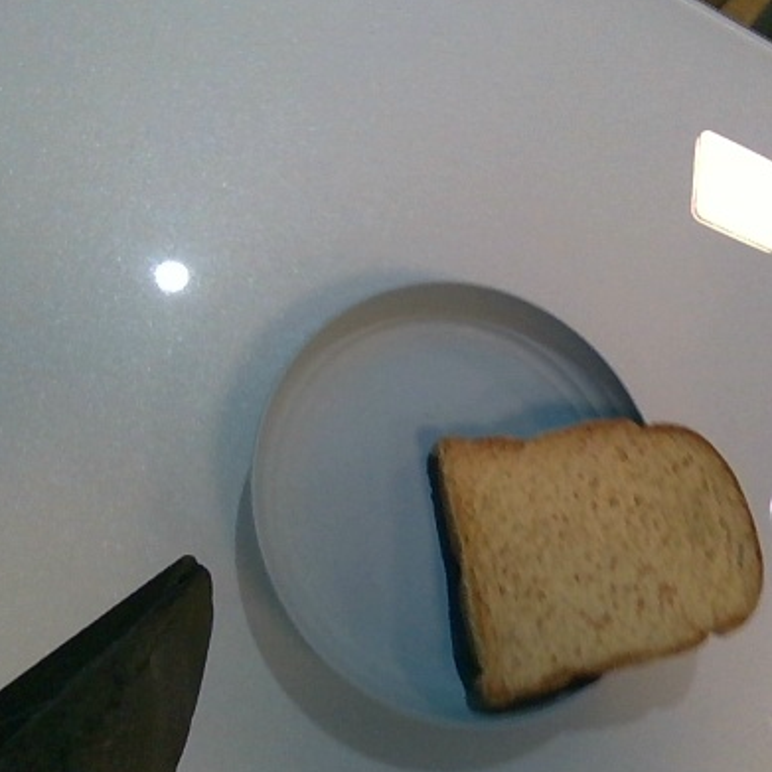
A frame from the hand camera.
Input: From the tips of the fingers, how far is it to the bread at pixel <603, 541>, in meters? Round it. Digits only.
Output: 0.25
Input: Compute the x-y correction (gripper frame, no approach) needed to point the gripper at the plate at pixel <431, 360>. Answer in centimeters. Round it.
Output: left by 2, down by 9
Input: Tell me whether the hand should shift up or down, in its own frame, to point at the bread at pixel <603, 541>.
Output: down
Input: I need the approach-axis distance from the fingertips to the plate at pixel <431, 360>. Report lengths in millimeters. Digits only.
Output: 267
